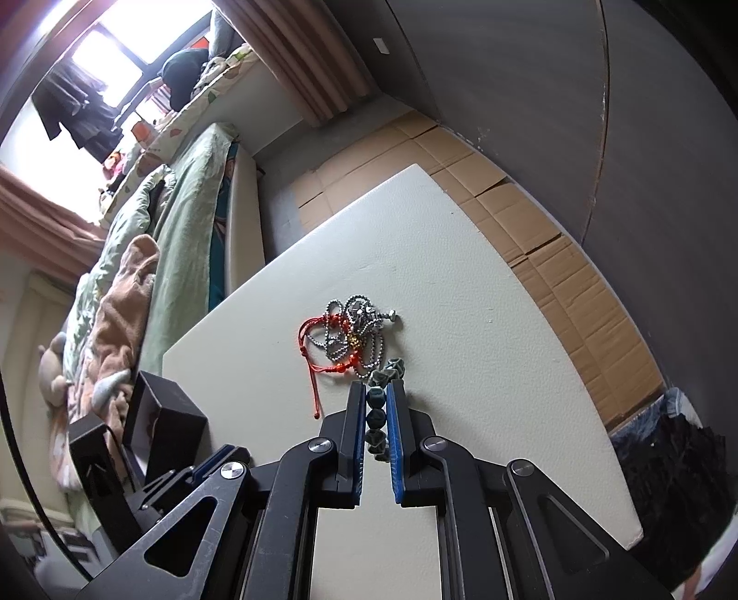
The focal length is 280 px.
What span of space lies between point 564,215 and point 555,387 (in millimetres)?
635

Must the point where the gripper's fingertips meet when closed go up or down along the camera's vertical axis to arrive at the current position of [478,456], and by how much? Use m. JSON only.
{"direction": "down", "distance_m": 0.046}

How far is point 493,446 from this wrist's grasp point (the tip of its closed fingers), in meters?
0.081

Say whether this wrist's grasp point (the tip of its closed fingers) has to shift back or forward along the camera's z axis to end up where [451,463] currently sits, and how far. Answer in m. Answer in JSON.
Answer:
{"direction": "back", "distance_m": 0.060}

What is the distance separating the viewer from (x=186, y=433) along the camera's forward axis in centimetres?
24.0

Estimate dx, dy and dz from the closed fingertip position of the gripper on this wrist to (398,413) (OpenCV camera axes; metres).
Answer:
(0.008, -0.003, -0.034)

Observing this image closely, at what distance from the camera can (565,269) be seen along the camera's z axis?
56.1 centimetres

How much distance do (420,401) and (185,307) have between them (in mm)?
489

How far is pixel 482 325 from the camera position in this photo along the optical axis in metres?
0.175

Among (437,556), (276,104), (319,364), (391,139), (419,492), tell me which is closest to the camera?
(419,492)

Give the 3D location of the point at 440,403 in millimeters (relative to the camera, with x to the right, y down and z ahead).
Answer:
(42, 54, 170)

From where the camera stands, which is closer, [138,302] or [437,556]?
[437,556]

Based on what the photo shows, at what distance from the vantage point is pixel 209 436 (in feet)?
0.826

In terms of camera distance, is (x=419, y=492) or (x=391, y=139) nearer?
(x=419, y=492)

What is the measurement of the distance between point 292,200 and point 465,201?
0.764 metres

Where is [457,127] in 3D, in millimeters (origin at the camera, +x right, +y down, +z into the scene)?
(302, -684, 823)

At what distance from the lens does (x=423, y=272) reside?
209 mm

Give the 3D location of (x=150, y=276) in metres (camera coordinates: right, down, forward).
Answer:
(-0.495, -0.092, 0.483)

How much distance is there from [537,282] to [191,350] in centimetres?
69.0

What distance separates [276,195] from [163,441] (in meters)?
1.279

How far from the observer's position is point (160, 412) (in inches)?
8.32

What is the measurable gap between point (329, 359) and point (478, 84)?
76.3 centimetres

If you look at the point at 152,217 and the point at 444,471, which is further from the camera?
the point at 152,217

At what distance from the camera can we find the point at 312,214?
41.13 inches

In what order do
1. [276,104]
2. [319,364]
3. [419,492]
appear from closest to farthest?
[419,492]
[319,364]
[276,104]

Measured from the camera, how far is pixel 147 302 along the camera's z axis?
446 mm

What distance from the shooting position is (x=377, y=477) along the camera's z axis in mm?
170
